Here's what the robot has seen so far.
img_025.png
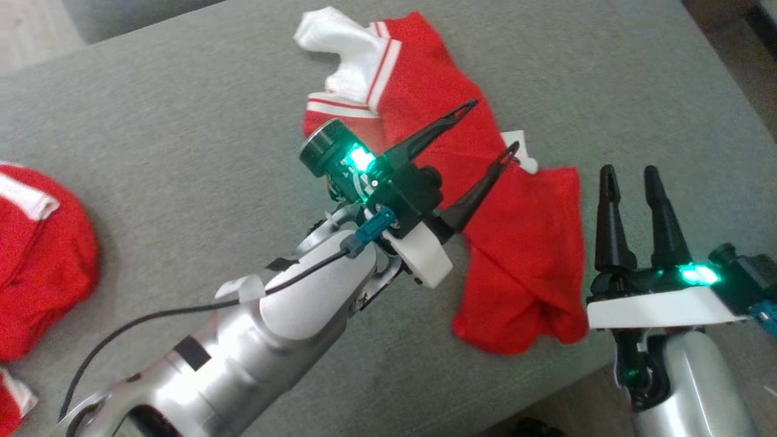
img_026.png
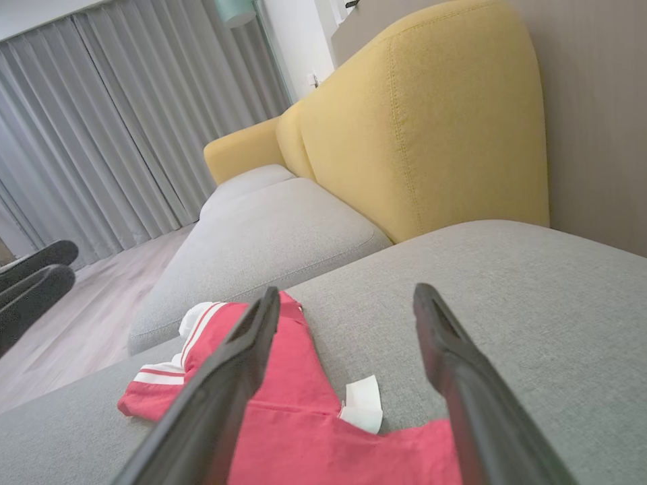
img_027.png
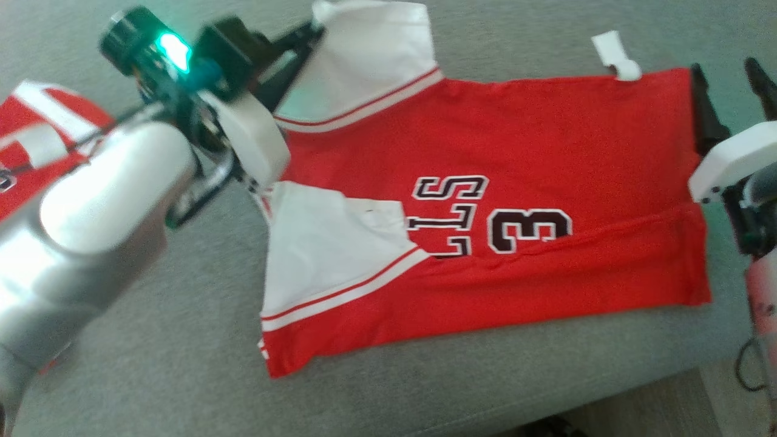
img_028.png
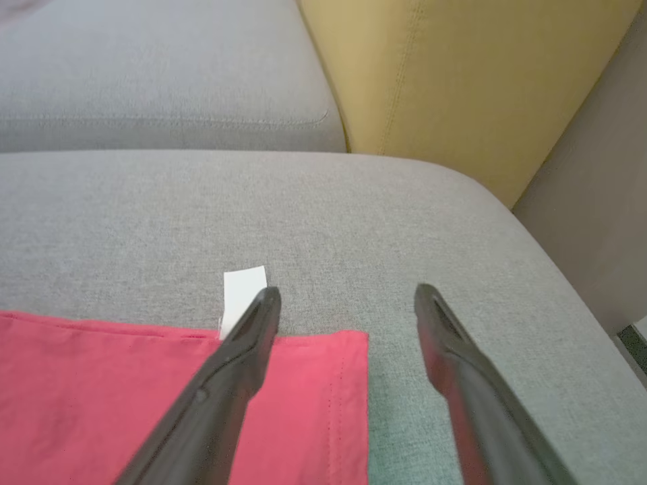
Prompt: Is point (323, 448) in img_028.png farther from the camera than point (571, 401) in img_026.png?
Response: no

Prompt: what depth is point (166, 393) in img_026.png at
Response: 0.295 metres

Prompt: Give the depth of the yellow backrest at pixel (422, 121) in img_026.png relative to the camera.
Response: 0.549 metres

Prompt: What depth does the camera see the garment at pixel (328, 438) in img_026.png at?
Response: 0.185 metres

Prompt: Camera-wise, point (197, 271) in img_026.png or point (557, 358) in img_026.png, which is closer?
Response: point (557, 358) in img_026.png

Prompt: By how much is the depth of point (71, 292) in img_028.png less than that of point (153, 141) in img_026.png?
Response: 3.192 metres

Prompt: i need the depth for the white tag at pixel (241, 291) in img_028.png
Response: 0.202 metres

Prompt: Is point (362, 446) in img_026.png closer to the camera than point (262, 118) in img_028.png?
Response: yes

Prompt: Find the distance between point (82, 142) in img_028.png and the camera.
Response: 0.422 metres

